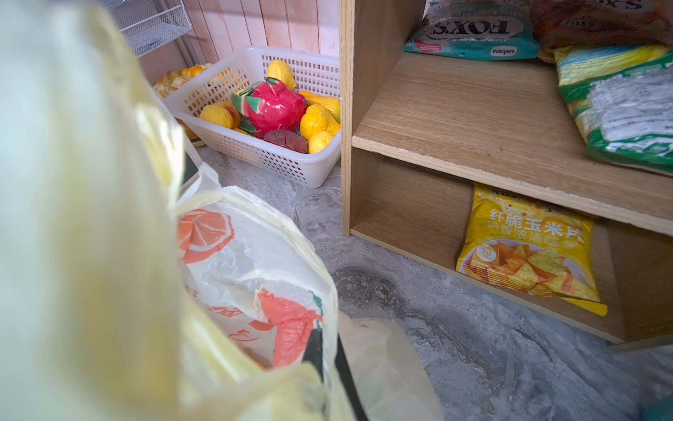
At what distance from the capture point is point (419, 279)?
0.31 meters

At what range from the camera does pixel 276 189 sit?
42.2cm

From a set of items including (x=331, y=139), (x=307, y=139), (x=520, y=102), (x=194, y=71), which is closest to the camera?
(x=520, y=102)

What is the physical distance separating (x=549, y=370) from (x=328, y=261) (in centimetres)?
26.0

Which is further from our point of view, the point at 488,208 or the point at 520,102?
the point at 488,208

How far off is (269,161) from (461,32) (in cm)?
30.0

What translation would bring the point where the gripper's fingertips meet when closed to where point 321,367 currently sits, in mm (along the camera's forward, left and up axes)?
(-23, -2, 5)

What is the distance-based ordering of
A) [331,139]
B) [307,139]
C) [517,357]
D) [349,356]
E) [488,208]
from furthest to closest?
[307,139] > [331,139] > [488,208] > [517,357] > [349,356]

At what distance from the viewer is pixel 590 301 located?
0.24 m

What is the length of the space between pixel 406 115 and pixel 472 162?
75 mm

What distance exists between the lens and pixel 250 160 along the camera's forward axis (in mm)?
442

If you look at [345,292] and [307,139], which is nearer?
[345,292]

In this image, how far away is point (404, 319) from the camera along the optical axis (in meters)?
0.28

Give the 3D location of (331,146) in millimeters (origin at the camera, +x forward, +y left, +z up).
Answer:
(316, -15, 75)

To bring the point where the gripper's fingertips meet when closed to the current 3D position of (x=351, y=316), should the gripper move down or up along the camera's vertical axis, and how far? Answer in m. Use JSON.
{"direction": "down", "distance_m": 0.077}

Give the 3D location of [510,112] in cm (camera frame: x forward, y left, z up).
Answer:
(21.6, -17.6, 8.1)

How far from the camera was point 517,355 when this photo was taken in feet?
0.83

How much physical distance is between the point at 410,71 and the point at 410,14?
61 mm

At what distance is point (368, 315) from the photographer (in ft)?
0.95

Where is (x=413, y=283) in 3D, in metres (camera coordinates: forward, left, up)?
(0.307, -0.122, -0.095)

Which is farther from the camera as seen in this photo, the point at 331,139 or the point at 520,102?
the point at 331,139

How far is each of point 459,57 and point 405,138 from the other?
0.508 feet

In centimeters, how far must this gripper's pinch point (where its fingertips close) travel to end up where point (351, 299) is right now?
22.2

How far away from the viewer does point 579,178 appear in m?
0.17

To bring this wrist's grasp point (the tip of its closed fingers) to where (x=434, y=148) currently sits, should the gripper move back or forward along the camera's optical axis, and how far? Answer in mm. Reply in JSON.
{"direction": "forward", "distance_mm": 105}

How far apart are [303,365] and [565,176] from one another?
218 mm

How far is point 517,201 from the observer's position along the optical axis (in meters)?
0.31
